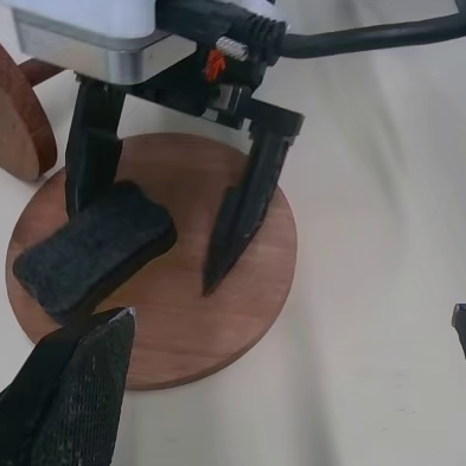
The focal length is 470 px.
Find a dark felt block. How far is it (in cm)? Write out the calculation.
Location: (70, 272)
Edges: (36, 299), (154, 204)
Size in pixels = sqrt((154 - 36)^2 + (299 - 204)^2) = 151 px
Real size: about 6.5 cm
Depth = focal length * real size / size in pixels = 470 * 6.5 / 151 = 20.2 cm
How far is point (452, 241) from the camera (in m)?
0.24
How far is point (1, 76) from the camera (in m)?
0.20
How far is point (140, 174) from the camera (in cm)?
24.7
